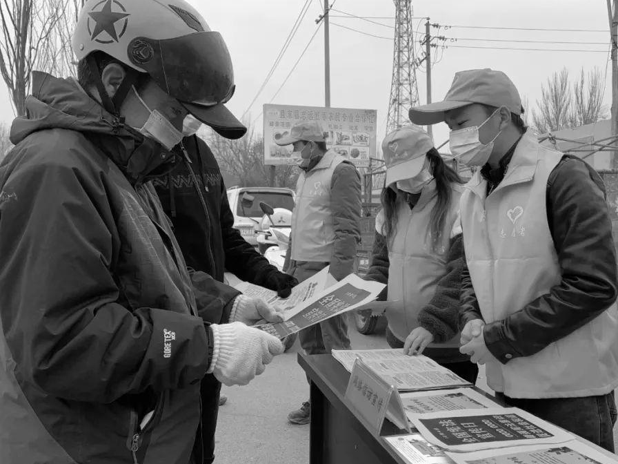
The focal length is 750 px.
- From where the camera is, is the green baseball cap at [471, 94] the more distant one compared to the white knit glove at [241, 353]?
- Yep
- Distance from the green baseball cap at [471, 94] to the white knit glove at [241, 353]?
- 0.98 metres
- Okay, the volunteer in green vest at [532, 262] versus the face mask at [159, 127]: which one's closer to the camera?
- The face mask
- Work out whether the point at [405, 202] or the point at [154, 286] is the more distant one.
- The point at [405, 202]
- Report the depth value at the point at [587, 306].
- 1.68 metres
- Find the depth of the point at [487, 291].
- 1.86 metres
